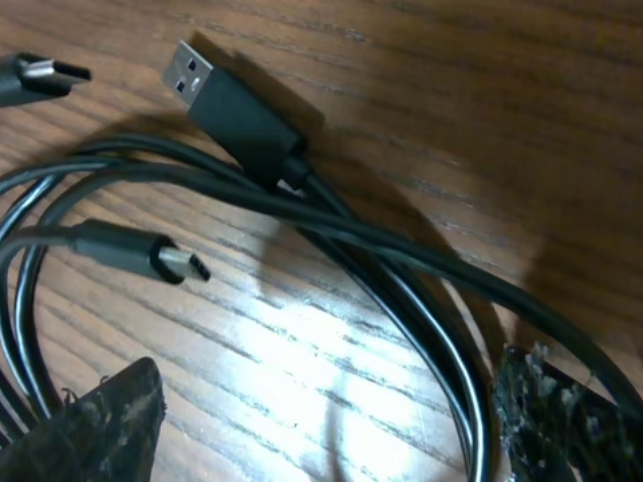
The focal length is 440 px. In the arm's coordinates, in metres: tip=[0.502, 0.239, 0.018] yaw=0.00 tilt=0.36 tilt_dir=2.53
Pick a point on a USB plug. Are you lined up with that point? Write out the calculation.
USB plug: at (229, 111)
Spot straight below the gripper: (346, 346)
Error right in the picture ≈ -0.028 m
Error up in the picture ≈ 0.061 m
Picture right, in the arm's axes = (cos(yaw), sin(yaw)) = (cos(0.00), sin(0.00)) = (1.000, 0.000)
Picture up, in the arm's axes = (-sin(yaw), cos(yaw)) = (0.000, 1.000)
Move = error right * picture right + error up * picture up = -0.028 * (1.000, 0.000) + 0.061 * (0.000, 1.000) = (-0.028, 0.061) m
Target = tip + move = (0.502, 0.239) + (-0.028, 0.061) = (0.474, 0.300) m
Distance to move = sqrt((-0.028)^2 + 0.061^2) = 0.067 m
Lined up (within 0.02 m)? 0.067 >= 0.02, so no
